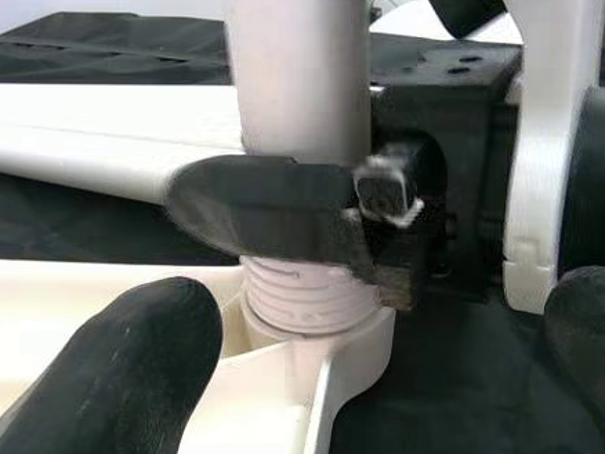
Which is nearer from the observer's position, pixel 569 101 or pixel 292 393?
pixel 569 101

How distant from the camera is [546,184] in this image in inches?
4.09

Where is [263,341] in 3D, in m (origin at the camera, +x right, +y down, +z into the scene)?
(-0.012, 0.035, 0.168)

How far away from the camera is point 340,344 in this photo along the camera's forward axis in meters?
0.161

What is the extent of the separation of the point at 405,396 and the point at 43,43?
0.461 metres

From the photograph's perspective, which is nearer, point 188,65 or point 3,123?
point 3,123

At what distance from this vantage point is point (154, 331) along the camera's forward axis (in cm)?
7.8

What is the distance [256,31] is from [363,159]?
3.9cm

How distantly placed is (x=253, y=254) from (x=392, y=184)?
0.146 feet

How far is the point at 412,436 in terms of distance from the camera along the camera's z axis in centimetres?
16.8

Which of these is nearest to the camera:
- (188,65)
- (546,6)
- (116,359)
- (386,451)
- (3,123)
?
(116,359)

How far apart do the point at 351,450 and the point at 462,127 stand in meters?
0.103

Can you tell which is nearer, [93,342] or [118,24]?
[93,342]

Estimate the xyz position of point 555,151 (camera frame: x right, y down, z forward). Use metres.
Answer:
(0.047, -0.014, 0.103)

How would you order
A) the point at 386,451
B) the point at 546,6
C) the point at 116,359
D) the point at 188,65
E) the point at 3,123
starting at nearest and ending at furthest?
the point at 116,359, the point at 546,6, the point at 386,451, the point at 3,123, the point at 188,65

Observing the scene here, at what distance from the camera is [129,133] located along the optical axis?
0.923ft

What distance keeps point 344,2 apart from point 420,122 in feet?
0.101

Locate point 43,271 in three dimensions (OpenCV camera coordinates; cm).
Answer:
(-8.8, 1.5, 19.4)

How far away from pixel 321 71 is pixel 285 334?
0.250ft

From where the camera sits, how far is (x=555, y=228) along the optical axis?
10.5 centimetres

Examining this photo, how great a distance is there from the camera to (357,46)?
12.9 cm

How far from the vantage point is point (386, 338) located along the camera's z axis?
0.567 feet

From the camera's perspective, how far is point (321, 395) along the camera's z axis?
0.152m
